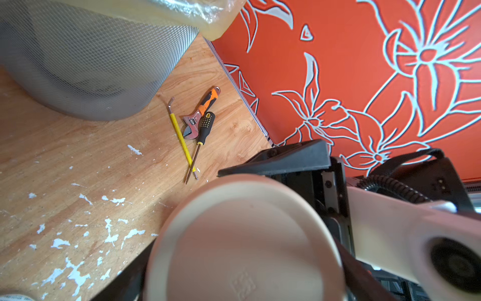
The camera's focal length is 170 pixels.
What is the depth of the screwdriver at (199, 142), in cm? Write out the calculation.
Real size ≈ 18.7 cm
Edges: (186, 184), (210, 111)
Size in the image = √((210 − 186)² + (184 − 111)²) = 77 px
Depth = focal length × real size ÷ size in the image = 170 × 18.7 ÷ 77 = 41.3 cm
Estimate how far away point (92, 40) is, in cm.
17.6
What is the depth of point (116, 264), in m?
0.27
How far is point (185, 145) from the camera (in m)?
0.40
